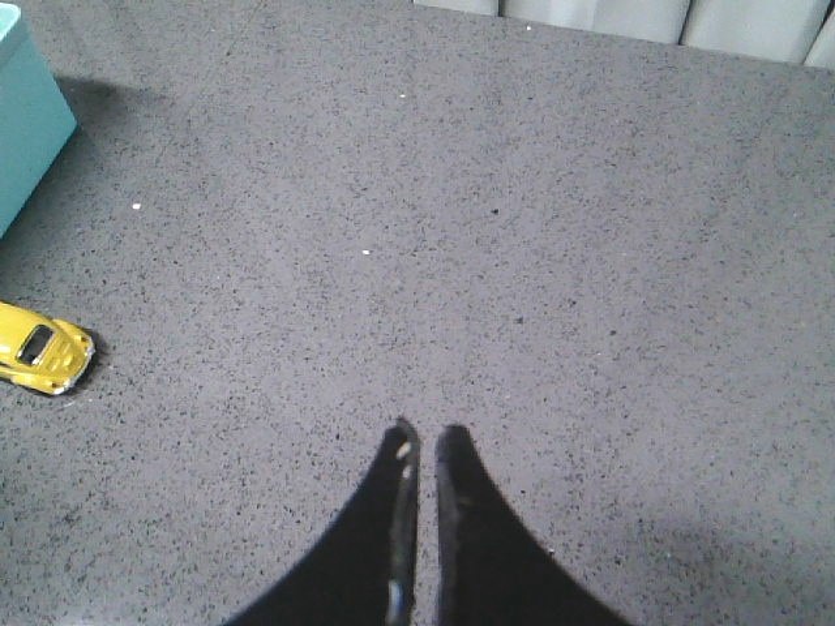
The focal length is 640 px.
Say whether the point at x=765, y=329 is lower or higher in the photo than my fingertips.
higher
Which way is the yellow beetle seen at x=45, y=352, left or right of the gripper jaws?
left
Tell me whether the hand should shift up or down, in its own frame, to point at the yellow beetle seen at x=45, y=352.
down
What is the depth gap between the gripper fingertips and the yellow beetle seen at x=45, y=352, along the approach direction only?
roughly 250 mm
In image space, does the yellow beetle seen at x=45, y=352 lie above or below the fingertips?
above
